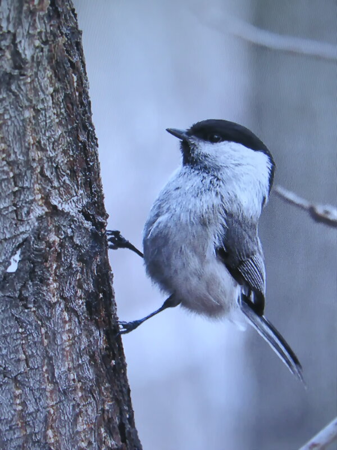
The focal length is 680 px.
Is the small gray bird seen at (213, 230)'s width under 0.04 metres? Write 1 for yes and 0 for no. 0
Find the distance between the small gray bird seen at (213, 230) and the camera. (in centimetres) 24.3 centimetres.
